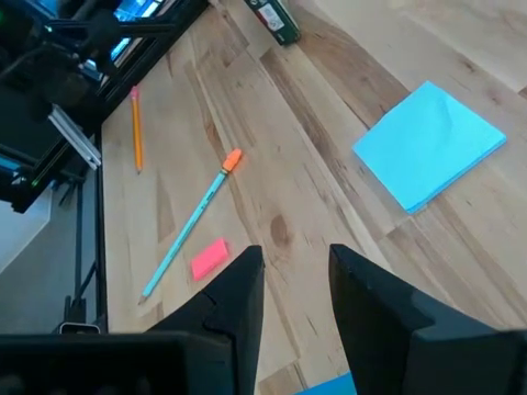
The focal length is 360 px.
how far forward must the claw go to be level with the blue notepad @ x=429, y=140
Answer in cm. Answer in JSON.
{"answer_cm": 15.4}
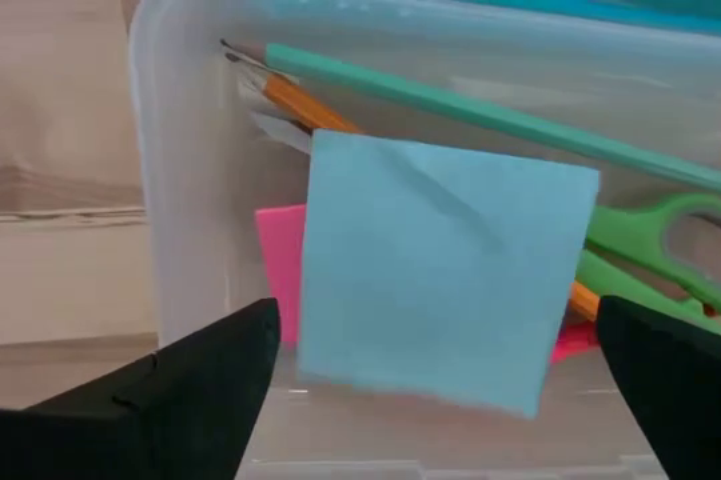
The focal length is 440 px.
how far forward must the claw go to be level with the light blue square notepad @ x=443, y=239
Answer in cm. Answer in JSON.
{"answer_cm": 1.5}
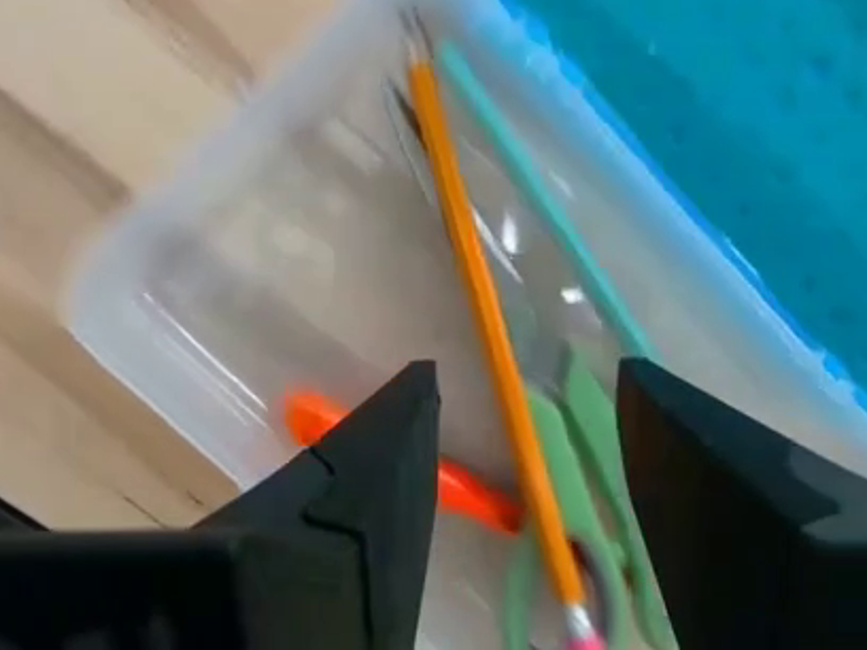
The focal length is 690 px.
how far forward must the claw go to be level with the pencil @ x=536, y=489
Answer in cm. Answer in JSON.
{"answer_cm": 7.2}
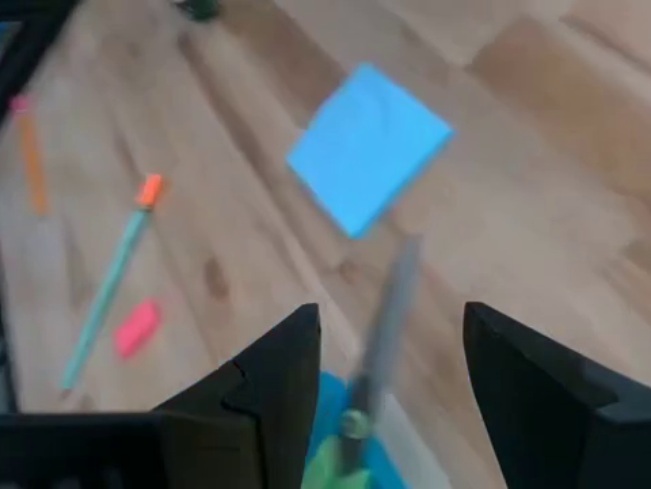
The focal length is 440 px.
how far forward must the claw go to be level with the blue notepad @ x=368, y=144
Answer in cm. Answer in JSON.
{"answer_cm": 14.9}
